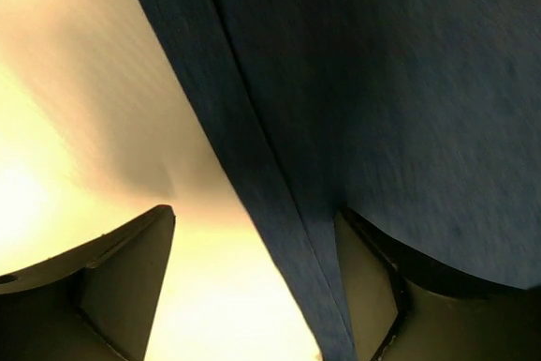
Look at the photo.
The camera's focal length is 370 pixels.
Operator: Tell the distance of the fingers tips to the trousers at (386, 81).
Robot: Straight-line range from the fingertips to the trousers at (386, 81): 7.2 cm.
